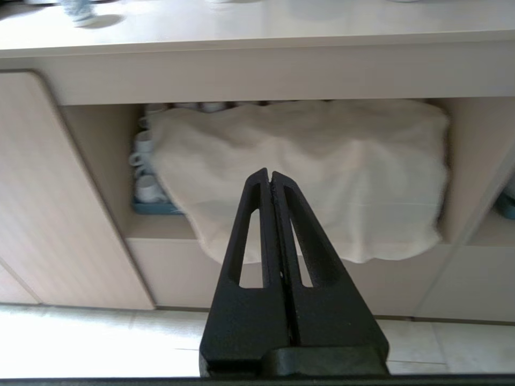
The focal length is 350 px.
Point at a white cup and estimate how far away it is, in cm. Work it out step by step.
Position in the image: (149, 194)
Endpoints: (151, 176), (151, 202)
Span in the image = 202 - 176 = 26 px
Real span ~ 7.1 cm
Depth = focal length * real span / span in the image = 350 * 7.1 / 26 = 95.6 cm
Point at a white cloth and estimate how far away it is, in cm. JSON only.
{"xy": [357, 149], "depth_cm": 77.4}
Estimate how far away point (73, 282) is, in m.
1.060
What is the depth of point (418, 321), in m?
1.089
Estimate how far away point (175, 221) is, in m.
0.923
